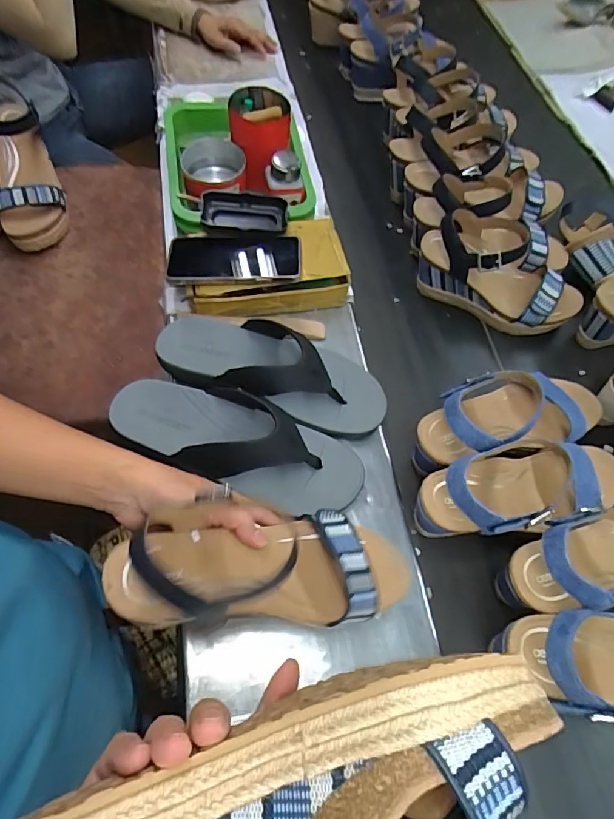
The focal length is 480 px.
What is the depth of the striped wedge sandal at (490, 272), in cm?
64.4
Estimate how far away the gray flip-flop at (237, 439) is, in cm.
50.1
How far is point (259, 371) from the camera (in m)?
0.51
